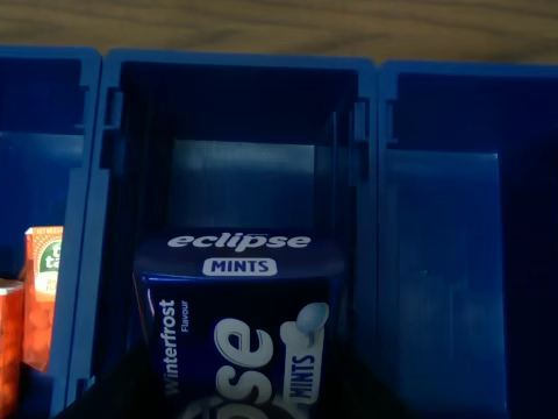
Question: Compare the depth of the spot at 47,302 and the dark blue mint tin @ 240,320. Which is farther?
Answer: spot at 47,302

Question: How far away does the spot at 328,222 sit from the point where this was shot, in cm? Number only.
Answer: 17.3

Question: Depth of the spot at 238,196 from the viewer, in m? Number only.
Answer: 0.206

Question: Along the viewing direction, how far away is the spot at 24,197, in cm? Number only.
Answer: 19.7

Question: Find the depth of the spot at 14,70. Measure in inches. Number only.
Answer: 5.5

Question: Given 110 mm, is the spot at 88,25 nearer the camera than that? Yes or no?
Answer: No

